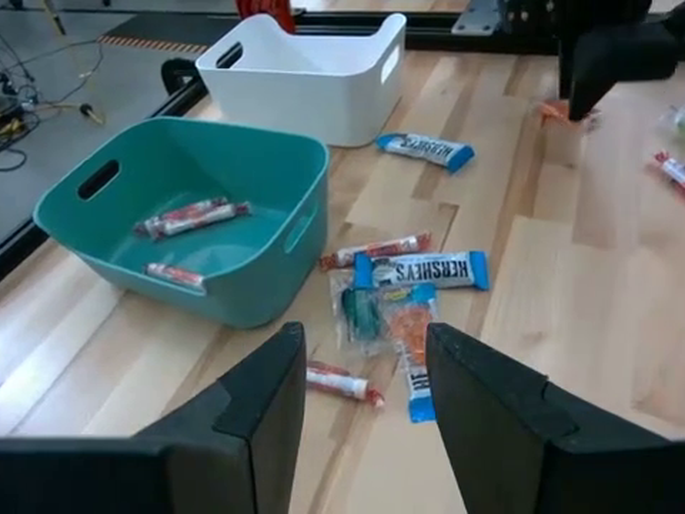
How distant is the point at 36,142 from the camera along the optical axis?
2352mm

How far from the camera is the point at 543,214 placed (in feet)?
1.211

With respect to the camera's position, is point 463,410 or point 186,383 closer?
point 463,410

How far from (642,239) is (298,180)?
259mm

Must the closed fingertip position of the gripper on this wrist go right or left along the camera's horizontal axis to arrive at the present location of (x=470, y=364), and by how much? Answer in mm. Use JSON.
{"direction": "right", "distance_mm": 17}

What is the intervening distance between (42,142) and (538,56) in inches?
101.37

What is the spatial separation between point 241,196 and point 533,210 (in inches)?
9.70

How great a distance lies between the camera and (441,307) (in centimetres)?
32.1

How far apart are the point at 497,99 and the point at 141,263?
15.28 inches

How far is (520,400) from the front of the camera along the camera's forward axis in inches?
2.71

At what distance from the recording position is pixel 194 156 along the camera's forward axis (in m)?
0.408

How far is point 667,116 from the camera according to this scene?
1.424 feet

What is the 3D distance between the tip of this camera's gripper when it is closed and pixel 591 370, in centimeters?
22.5

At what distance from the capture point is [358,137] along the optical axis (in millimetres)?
455

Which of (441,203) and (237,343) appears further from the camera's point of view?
(441,203)

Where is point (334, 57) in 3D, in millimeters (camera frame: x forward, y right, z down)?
(534, -10, -230)

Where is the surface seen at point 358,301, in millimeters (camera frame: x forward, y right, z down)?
(323, 11, 31)

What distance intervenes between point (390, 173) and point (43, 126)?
2710mm

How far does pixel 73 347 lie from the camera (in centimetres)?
33.8

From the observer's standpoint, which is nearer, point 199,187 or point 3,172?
point 199,187

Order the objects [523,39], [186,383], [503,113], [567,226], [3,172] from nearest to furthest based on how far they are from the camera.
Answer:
[186,383] → [567,226] → [503,113] → [523,39] → [3,172]

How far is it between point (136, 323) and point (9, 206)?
212.2 centimetres

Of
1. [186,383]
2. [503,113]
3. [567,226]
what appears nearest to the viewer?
[186,383]

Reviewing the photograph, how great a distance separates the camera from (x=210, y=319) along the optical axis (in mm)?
329

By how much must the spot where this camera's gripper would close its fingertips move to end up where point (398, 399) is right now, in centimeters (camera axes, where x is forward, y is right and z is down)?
(17.0, 2.8, 6.6)

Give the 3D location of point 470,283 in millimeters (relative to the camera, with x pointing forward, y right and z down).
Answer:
(328, 89, 19)

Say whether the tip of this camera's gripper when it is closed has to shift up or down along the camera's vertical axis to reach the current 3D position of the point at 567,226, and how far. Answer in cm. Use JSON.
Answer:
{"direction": "up", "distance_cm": 4.3}
